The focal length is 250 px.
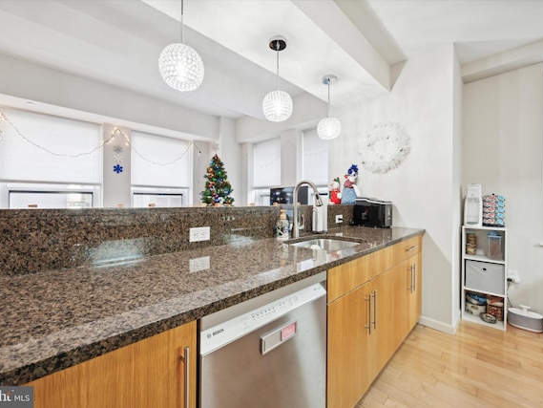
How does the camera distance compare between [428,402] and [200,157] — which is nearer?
[428,402]

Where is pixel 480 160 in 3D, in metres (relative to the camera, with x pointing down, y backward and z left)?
(-0.44, -2.56, -2.12)

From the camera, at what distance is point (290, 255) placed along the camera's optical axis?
1236 mm

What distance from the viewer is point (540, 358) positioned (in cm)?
178

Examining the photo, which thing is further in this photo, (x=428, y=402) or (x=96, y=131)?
(x=96, y=131)

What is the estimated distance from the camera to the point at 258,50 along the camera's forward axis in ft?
6.27

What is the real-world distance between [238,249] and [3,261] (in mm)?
876

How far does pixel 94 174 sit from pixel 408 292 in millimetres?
4338

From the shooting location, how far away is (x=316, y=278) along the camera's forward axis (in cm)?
104

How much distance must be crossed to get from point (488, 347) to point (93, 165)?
503cm

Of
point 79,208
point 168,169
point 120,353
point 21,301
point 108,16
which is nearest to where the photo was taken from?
point 120,353

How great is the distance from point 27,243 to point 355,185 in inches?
100.0

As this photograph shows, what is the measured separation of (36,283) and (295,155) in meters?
3.69

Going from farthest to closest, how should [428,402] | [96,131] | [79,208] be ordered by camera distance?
[96,131], [428,402], [79,208]

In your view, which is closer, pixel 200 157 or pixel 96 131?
pixel 96 131

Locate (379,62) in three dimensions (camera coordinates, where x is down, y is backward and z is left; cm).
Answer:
(-132, -238, -101)

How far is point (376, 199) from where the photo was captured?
257 cm

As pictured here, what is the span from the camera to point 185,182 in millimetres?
4908

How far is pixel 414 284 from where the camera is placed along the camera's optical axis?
2122 millimetres

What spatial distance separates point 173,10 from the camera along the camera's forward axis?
151 cm

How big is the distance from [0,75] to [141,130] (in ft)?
5.48

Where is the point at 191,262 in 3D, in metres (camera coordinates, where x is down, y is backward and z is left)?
(0.25, -1.09, 0.34)

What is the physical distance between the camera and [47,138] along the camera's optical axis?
3.49 meters
